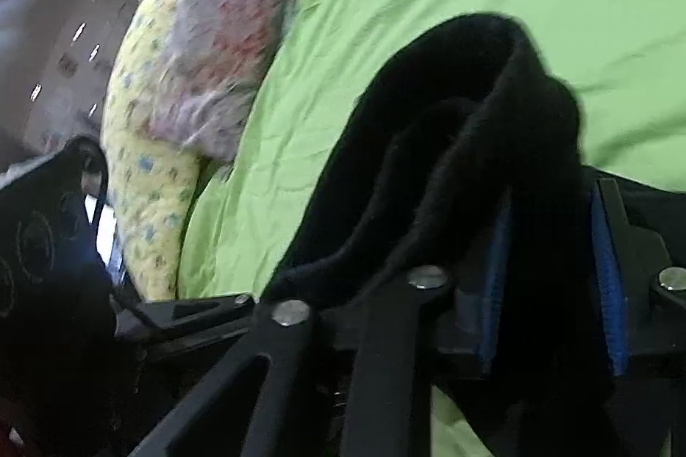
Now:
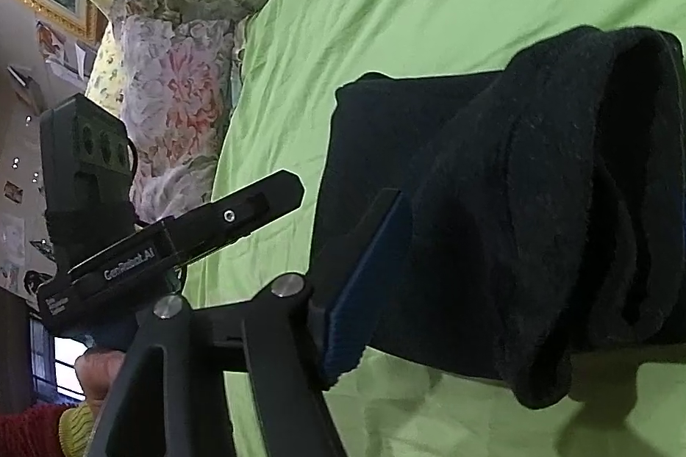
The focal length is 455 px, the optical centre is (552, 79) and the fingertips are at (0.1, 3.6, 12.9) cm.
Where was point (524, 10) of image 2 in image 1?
[581, 56]
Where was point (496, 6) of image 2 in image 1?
[552, 36]
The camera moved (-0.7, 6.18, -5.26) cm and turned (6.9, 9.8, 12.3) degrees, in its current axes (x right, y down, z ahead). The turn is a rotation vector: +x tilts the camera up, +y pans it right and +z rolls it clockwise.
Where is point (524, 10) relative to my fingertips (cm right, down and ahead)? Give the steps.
Same point in image 1: (581, 56)
Lens distortion: small
With the camera's turn undone = (581, 56) rotated by (-6.9, -9.8, -12.3) degrees = (504, 113)
Shift in y = 113 − 10 = 103 px
Pixels from centre = 113 − 79 = 34 px
Depth = (focal length × move down − pixels from centre × move ahead) / shift = (455 × 6.18 − 34 × (-5.26)) / 103 = (2811.9 − (-178.84)) / 103 = 2990.74 / 103 = 29.0 cm
Right of the camera = (x − centre x) × depth / focal length = (524 − 552) × 29.0 / 455 = -1.8 cm
Down from the camera = (y − centre y) × depth / focal length = (10 − 79) × 29.0 / 455 = -4.4 cm
Offset = (right, down, depth) − fingertips = (-1.8, -4.4, 29.0) − (0.1, 3.6, 12.9) = (-1.9, -8.0, 16.1) cm
Would the fingertips close on that exact spot? no
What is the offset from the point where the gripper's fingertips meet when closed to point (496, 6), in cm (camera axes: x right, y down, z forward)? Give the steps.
Same point in image 1: (552, 36)
Lens distortion: small
With the camera's turn undone = (552, 36) rotated by (-6.9, -9.8, -12.3) degrees = (471, 100)
Shift in y = 100 − 6 = 94 px
Pixels from centre = 100 − 79 = 21 px
Depth = (focal length × move down − pixels from centre × move ahead) / shift = (455 × 6.18 − 21 × (-5.26)) / 94 = (2811.9 − (-110.46)) / 94 = 2922.36 / 94 = 31.1 cm
Right of the camera = (x − centre x) × depth / focal length = (496 − 552) × 31.1 / 455 = -3.8 cm
Down from the camera = (y − centre y) × depth / focal length = (6 − 79) × 31.1 / 455 = -5.0 cm
Offset = (right, down, depth) − fingertips = (-3.8, -5.0, 31.1) − (0.1, 3.6, 12.9) = (-3.9, -8.6, 18.2) cm
Would the fingertips close on that exact spot? no
